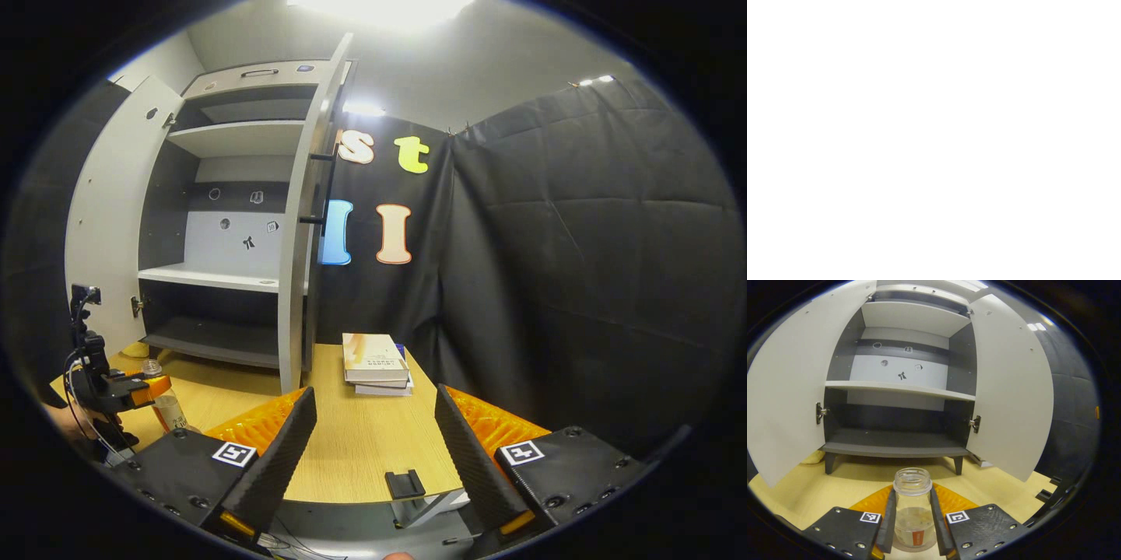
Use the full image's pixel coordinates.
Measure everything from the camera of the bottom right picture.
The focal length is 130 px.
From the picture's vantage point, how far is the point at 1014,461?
0.789 ft

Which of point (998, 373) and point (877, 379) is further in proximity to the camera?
point (877, 379)

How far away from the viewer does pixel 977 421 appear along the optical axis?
38.6cm

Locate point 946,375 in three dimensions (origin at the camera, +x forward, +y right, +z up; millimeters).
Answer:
(665, 77, 288)

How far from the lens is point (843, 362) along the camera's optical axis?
1.164 feet

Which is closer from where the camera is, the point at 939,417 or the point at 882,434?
the point at 882,434

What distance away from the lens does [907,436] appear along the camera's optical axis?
0.51m

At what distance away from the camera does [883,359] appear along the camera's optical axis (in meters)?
0.53

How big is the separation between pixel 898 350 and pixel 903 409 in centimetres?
36.0

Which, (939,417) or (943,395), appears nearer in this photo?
(943,395)

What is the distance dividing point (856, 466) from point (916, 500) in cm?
42.1

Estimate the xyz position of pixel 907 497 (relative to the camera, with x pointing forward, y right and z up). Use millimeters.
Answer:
(97, -21, -85)

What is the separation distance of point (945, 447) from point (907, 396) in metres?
0.33

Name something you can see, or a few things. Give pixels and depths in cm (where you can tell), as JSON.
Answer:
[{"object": "light wooden desk", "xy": [819, 490], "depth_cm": 18.8}, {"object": "round pale coaster", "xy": [913, 547]}, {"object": "small bottle", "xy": [913, 509], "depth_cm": 9.0}, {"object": "grey-and-white cabinet", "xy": [898, 388], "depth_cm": 30.2}]

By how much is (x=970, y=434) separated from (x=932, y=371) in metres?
0.43

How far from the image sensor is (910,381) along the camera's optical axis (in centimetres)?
60.5

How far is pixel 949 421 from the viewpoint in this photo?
1.890ft

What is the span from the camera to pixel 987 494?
35.2 cm
